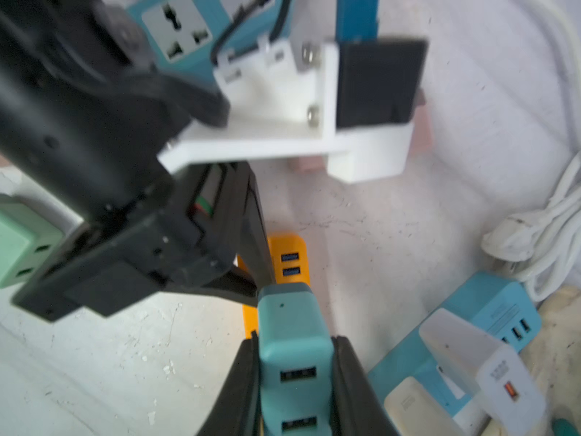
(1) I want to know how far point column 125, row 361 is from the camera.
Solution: approx. 190 mm
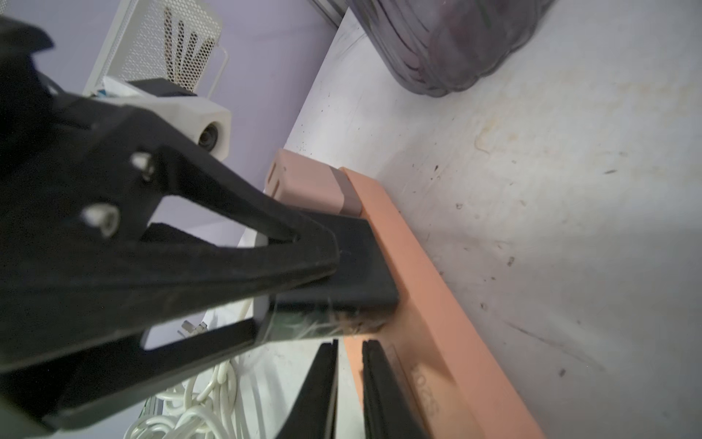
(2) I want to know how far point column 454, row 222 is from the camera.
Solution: approx. 132 mm
